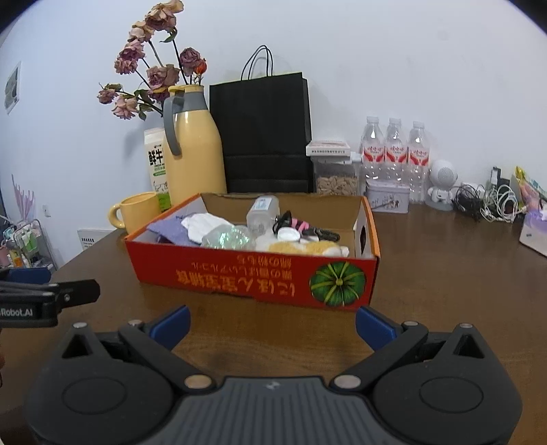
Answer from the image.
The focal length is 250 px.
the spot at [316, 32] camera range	497 mm.
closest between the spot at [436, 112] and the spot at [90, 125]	The spot at [436, 112].
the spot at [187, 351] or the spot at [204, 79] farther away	The spot at [204, 79].
